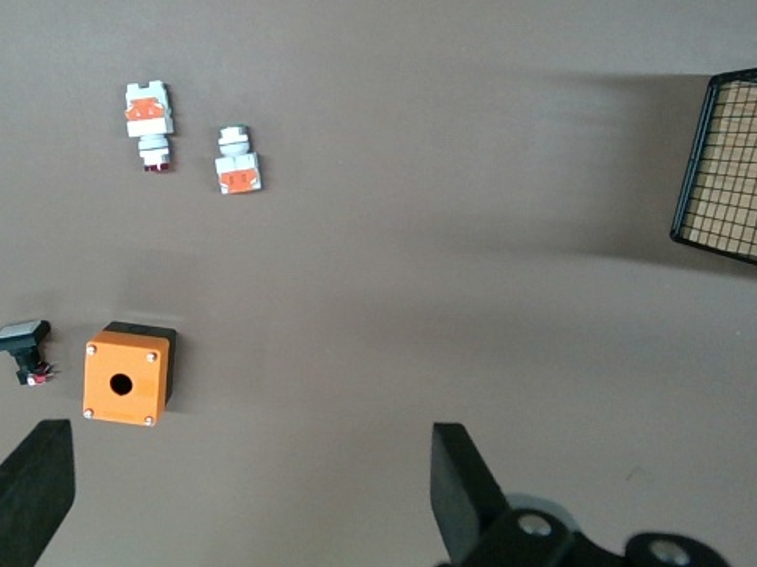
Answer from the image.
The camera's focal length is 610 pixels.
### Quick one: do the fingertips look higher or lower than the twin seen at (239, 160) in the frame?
lower

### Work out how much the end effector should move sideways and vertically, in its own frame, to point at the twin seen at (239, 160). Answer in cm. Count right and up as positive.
[-3.8, 8.8]

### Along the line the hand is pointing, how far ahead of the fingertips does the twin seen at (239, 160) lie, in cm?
41.5

